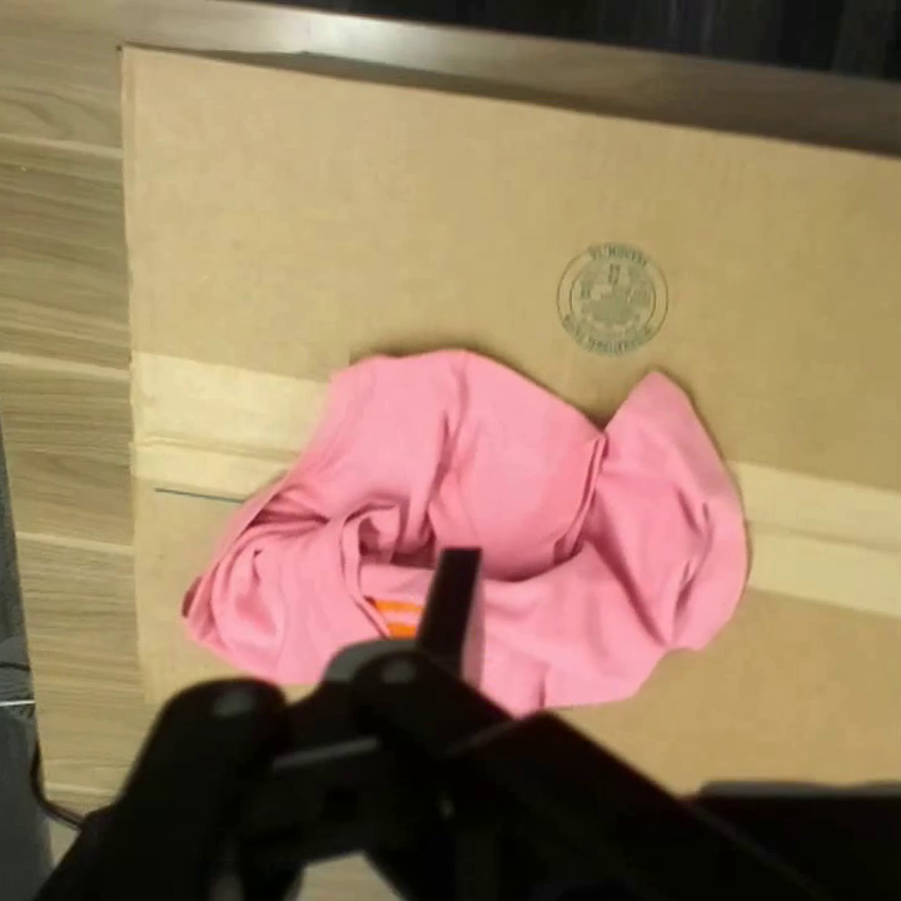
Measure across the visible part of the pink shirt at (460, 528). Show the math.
Actual size ≈ 25.7 cm
Opposite edges: (243, 503), (748, 562)
Size in the image = √((748 - 243)² + (562 - 503)²) = 508 px
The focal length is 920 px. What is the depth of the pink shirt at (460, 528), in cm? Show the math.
Depth = focal length × actual size / size in the image = 920 × 25.7 / 508 = 46.5 cm
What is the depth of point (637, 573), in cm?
44.7
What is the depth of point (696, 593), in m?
0.455
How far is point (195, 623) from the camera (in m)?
0.476
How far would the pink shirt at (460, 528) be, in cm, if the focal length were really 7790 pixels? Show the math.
Depth = focal length × actual size / size in the image = 7790 × 25.7 / 508 = 394.1 cm
